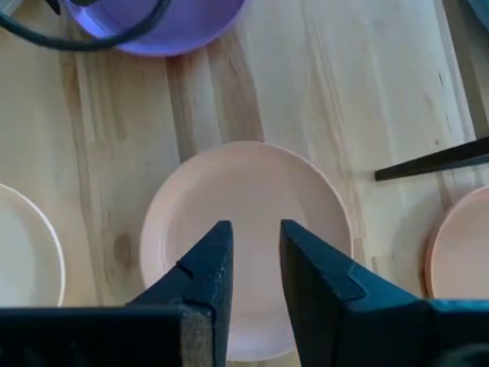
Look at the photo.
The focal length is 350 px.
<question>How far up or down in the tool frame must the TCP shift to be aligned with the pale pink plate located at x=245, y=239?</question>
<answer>Go 12.2 cm down.</answer>
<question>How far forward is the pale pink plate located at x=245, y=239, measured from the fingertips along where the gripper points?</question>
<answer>Roughly 20.1 cm ahead of the tips.</answer>
